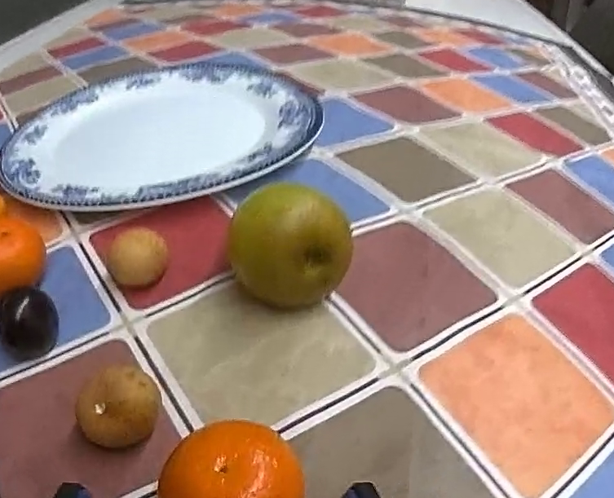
<question>What depth would a depth sensor at the camera report for the spot at (572, 190)?</question>
<answer>About 0.308 m from the camera.</answer>
<question>Work out how far the spot at (575, 104) is from the camera's viewpoint.</question>
<answer>About 0.453 m.</answer>
<question>Which is farther away in this picture, the brown fruit located at (117, 405) or the blue-rimmed plate located at (295, 102)?</question>
<answer>The blue-rimmed plate is farther.</answer>
<question>I'd like the distance from the camera to the orange mandarin located at (231, 491).</question>
<answer>Somewhere near 0.111 m.</answer>
<question>Using depth, how far is the blue-rimmed plate located at (295, 102) from the orange mandarin located at (231, 491)?</question>
<answer>That's roughly 0.283 m.</answer>
<question>In this picture, how far from the camera is the spot at (443, 382)?</question>
<answer>The spot at (443, 382) sits about 0.181 m away.</answer>
<question>Is the spot at (472, 469) less than 0.3 m out from the lens?</question>
<answer>Yes</answer>
<question>In terms of depth, which comes first from the camera: the spot at (334, 77) or the spot at (87, 55)?</question>
<answer>Pretty sure it's the spot at (334, 77).</answer>
